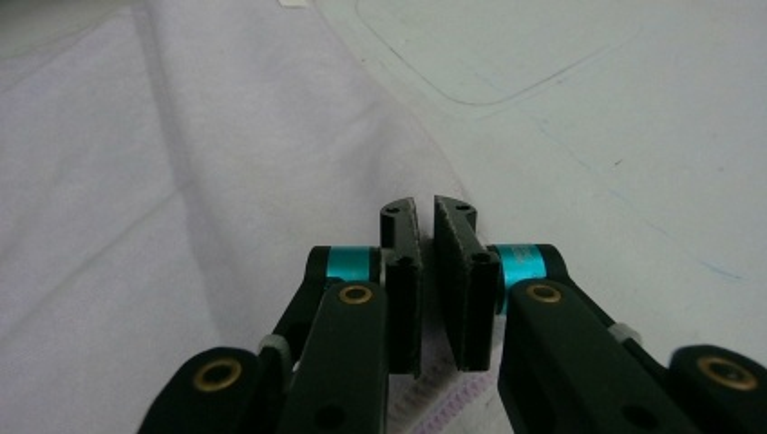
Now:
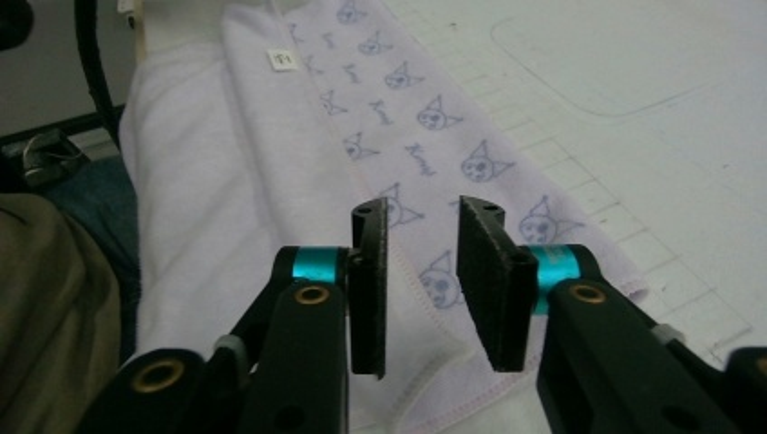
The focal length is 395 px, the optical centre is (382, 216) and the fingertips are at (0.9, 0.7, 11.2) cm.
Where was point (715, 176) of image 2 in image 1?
[604, 179]
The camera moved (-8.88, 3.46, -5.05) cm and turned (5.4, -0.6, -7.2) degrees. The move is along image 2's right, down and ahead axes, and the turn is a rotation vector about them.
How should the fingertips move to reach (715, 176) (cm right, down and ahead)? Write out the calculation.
In image 1: (604, 179)
Lens distortion: small
With the camera's turn undone = (604, 179) rotated by (-5.4, 0.6, 7.2) degrees = (610, 245)
Shift in x = 610 − 715 = -105 px
Pixels from centre = 610 − 382 = 228 px
Depth = (focal length × move right − pixels from centre × move ahead) ÷ shift = (395 × (-8.88) − 228 × (-5.05)) ÷ (-105) = (-3507.6 − (-1151.4)) ÷ (-105) = -2356.2 ÷ (-105) = 22.4 cm
Right of the camera ≈ 19.1 cm
Down from the camera ≈ -2.3 cm
Offset = (right, down, depth) − fingertips = (19.1, -2.3, 22.4) − (0.9, 0.7, 11.2) = (18.2, -3.0, 11.2) cm
If I closed now, would that point be between the fingertips? no
